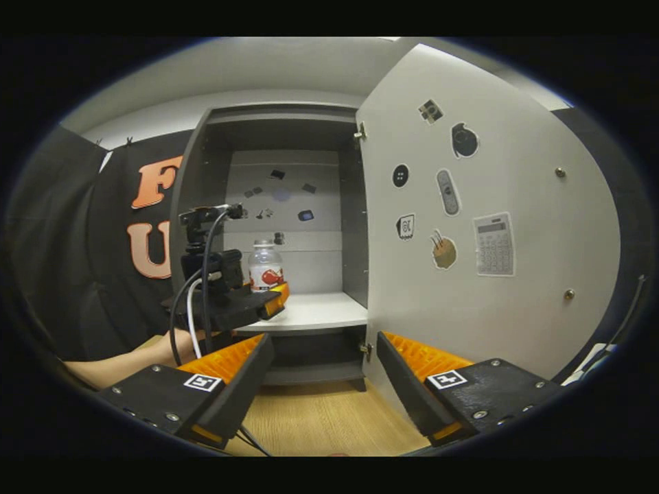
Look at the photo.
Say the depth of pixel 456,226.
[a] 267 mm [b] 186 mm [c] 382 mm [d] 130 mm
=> [b] 186 mm
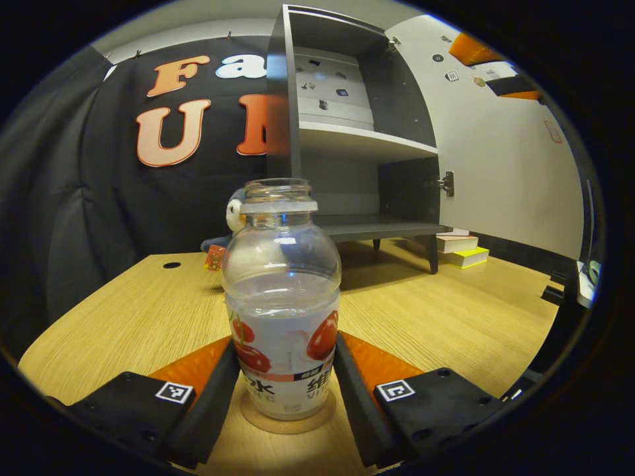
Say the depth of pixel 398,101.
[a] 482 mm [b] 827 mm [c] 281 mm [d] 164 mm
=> [a] 482 mm
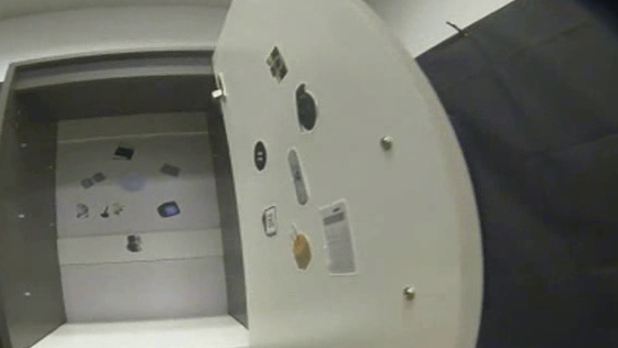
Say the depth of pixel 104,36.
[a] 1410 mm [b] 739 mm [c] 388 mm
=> [a] 1410 mm
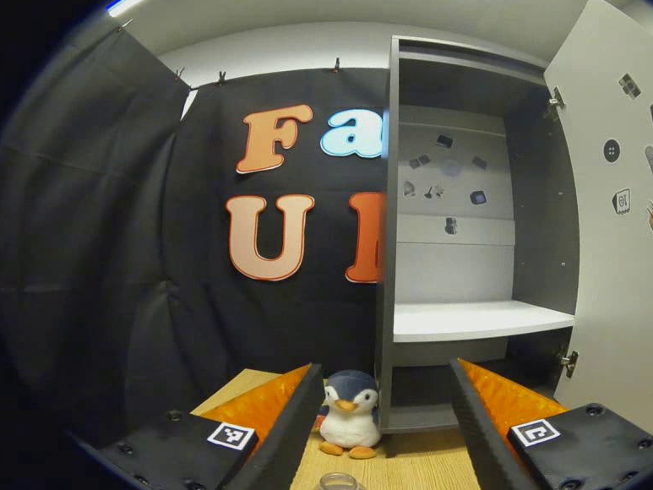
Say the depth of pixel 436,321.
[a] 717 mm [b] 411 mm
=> [b] 411 mm
